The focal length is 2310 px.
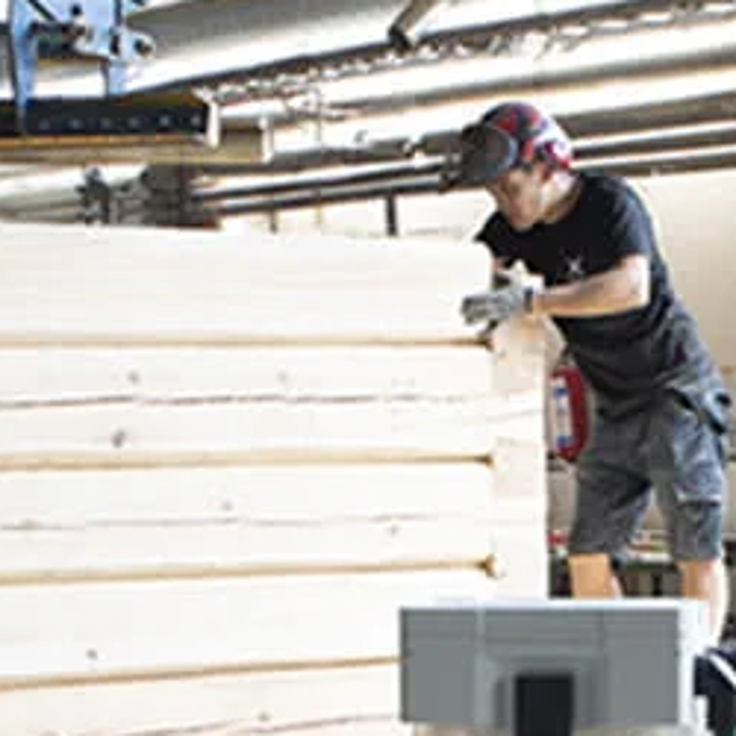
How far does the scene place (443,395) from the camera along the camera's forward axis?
5764 mm

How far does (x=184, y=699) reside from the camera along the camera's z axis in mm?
5467

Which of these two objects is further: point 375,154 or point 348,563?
point 375,154

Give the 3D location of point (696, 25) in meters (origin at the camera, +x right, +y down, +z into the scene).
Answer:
(1.19, -1.24, 8.39)

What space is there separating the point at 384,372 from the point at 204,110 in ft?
2.51

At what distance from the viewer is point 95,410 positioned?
5381 millimetres

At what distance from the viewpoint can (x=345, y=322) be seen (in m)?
5.63

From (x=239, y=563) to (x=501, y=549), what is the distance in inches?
28.3

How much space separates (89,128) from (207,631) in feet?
4.03

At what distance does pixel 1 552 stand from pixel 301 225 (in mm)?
8919

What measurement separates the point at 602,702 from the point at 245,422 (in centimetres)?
251

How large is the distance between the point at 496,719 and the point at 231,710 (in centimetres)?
245

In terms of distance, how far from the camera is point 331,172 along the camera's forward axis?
12.7 m

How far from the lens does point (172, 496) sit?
5.46m

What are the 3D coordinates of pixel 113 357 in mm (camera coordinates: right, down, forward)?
(-586, -22, 5401)

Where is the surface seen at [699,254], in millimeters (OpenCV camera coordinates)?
(1655, -569, 11515)

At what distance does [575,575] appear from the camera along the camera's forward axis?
246 inches

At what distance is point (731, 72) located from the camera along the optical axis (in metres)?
10.1

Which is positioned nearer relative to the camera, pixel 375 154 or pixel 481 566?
pixel 481 566

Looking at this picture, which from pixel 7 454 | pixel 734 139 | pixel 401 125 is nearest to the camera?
pixel 7 454

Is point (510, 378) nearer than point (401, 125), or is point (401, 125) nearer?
point (510, 378)

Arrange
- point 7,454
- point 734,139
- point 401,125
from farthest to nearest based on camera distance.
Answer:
point 401,125 > point 734,139 > point 7,454

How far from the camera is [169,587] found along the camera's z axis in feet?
17.9
